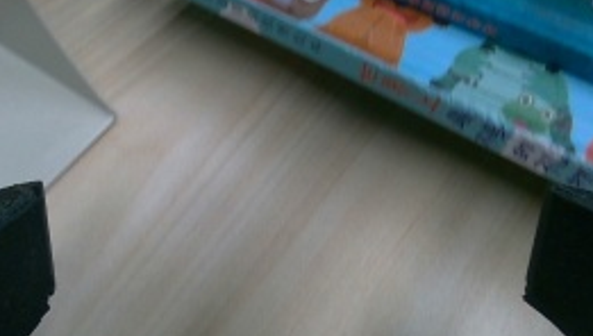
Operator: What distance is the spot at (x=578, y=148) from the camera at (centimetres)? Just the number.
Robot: 12.1
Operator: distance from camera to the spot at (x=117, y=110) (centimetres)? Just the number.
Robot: 15.8
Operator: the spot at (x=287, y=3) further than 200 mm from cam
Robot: No
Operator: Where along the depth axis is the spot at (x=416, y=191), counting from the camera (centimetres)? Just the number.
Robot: 15.3
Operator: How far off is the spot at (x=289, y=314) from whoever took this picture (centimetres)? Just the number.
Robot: 13.0
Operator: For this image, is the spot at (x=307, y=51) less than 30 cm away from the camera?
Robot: Yes
